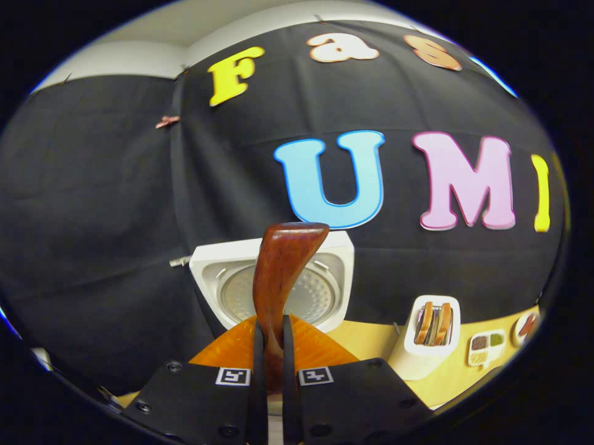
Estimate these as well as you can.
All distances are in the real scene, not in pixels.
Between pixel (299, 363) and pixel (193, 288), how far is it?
865 millimeters

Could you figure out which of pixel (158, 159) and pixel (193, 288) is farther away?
pixel (193, 288)

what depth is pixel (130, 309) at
594 millimeters

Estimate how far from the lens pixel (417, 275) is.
520 millimeters

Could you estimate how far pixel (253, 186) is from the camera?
639 millimeters

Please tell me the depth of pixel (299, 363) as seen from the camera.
70 millimeters

